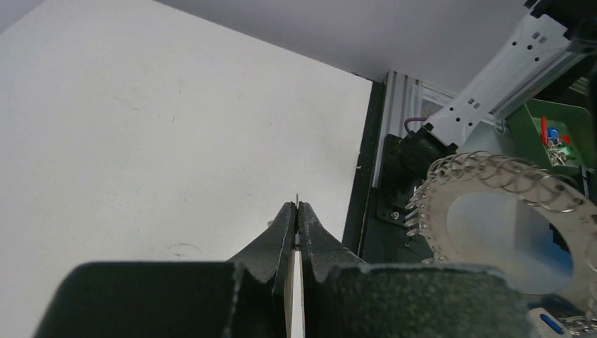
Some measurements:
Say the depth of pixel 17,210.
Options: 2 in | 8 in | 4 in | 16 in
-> 16 in
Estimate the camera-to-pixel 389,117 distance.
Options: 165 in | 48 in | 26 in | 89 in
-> 26 in
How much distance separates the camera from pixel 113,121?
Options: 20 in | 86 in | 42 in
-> 20 in
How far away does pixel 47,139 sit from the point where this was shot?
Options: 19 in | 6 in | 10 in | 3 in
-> 19 in
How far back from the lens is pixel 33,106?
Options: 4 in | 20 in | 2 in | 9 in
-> 20 in
